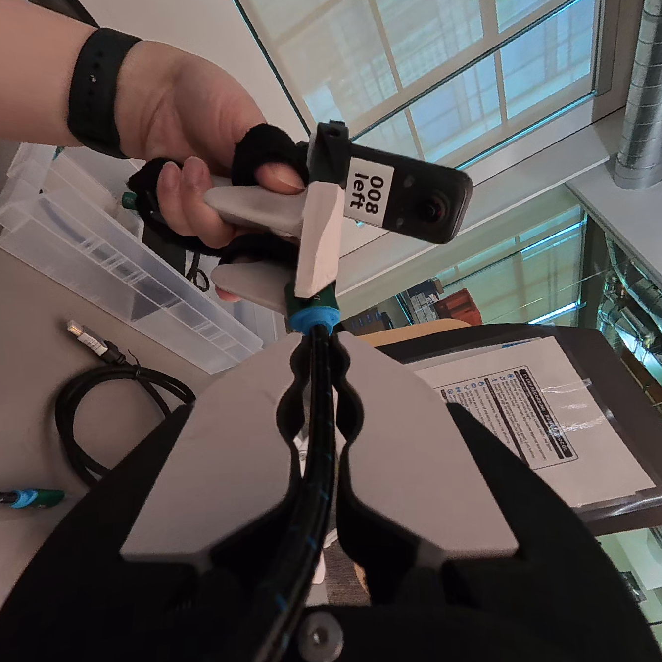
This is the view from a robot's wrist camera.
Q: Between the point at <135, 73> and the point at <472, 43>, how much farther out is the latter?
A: Approx. 262.9 cm.
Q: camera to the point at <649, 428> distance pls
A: Approx. 50.3 cm.
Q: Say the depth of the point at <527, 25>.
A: Approx. 284.6 cm.
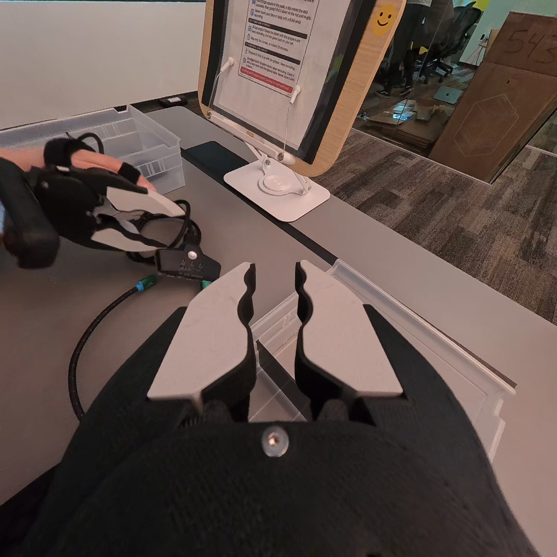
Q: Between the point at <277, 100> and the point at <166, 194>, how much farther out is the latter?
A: Approx. 15.4 cm.
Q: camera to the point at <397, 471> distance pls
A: Approx. 4.5 cm.
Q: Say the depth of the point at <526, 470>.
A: Approx. 26.7 cm.
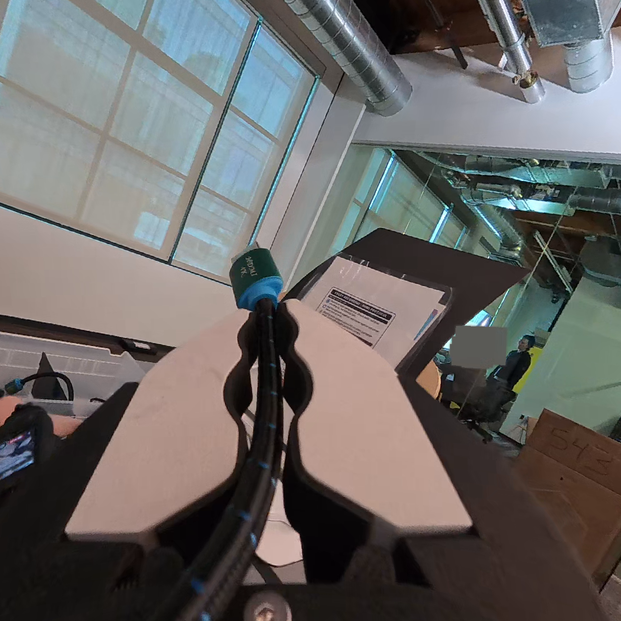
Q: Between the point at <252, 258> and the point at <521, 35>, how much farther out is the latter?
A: Approx. 229.4 cm.
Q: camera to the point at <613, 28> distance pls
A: Approx. 271.5 cm.
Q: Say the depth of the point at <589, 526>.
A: Approx. 222.2 cm.
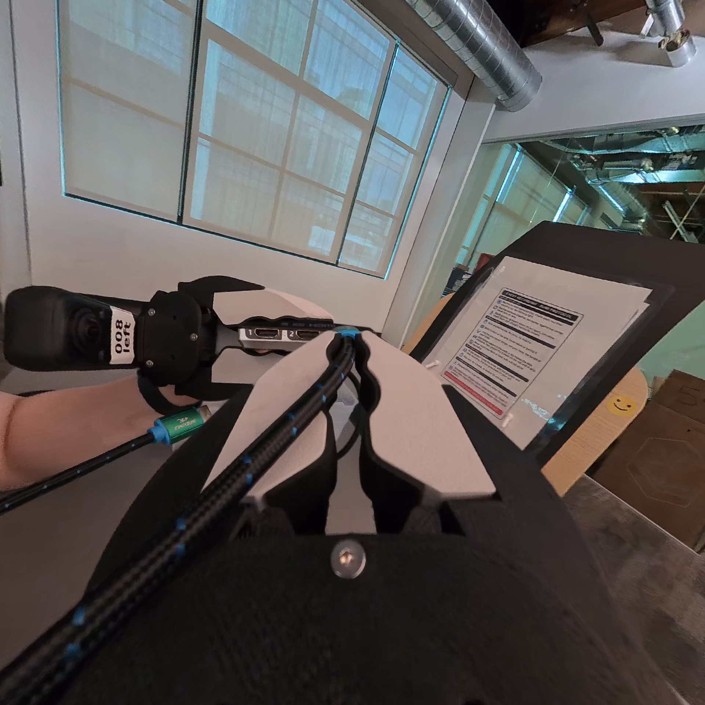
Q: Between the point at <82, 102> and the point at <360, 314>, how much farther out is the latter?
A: Approx. 178.7 cm.
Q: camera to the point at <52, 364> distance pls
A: Approx. 15.2 cm.
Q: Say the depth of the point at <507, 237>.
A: Approx. 451.6 cm.
